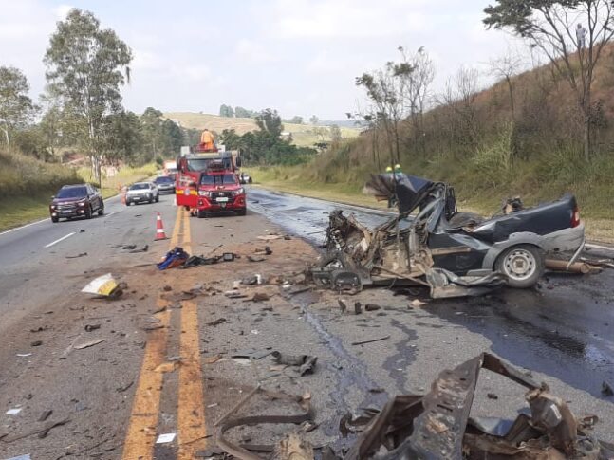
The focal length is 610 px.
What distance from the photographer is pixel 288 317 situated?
7.07 metres

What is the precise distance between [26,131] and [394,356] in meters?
72.5

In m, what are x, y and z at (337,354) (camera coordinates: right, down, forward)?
(0.28, 1.13, 5.50)

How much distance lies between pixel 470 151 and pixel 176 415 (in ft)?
82.2

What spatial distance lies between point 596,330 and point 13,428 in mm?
5140

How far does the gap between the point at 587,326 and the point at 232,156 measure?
80.9ft

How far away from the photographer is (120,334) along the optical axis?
21.8ft

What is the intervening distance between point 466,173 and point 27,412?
77.8 ft

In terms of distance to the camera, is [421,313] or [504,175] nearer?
[421,313]

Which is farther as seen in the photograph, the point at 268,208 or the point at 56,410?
the point at 268,208

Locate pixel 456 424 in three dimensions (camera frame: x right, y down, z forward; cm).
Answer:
(61, 79, 243)

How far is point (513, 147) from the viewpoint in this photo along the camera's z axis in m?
24.0

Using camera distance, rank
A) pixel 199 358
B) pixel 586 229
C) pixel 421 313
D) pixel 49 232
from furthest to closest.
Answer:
pixel 49 232, pixel 586 229, pixel 421 313, pixel 199 358

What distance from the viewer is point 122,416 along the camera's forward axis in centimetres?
429

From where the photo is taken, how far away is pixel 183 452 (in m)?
3.64

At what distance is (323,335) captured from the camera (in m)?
6.20

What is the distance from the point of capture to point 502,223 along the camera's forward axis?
793 centimetres

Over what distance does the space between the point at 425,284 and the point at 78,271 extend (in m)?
7.01

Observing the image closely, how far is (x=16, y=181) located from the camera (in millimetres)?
39244

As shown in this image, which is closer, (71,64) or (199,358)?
(199,358)

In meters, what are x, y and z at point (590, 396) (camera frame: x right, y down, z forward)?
(2.01, 1.18, 4.19)

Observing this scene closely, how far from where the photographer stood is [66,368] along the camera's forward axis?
558cm

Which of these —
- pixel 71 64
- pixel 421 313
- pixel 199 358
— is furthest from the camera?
pixel 71 64
